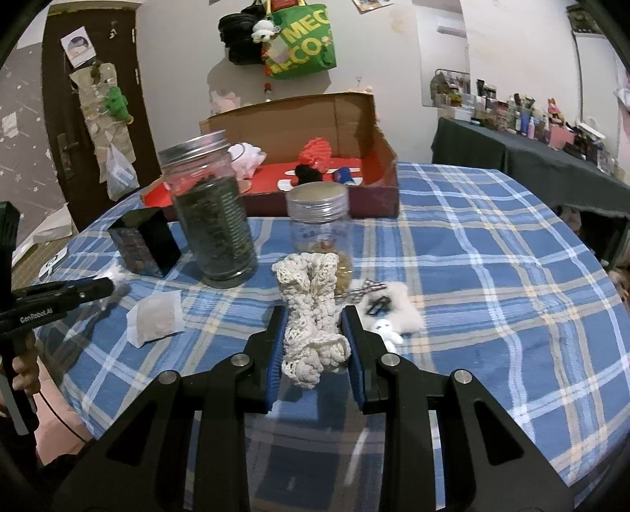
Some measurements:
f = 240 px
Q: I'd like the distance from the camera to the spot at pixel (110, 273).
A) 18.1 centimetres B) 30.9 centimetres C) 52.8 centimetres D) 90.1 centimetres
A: A
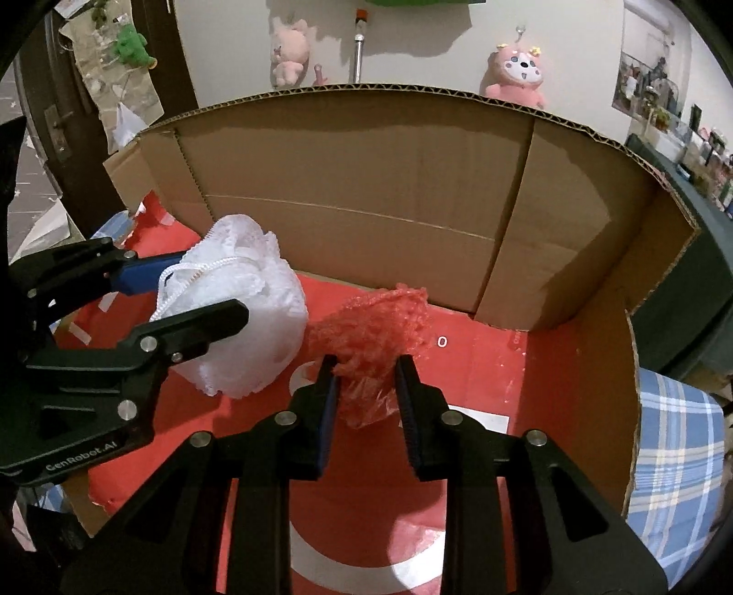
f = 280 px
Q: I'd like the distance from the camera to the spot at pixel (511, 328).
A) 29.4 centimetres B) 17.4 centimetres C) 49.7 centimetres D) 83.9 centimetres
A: B
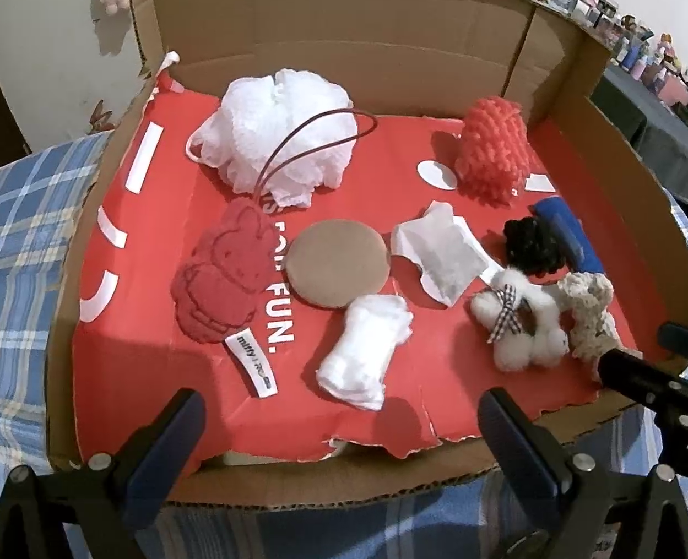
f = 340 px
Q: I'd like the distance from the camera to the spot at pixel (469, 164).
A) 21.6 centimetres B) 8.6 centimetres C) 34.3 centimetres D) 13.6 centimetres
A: A
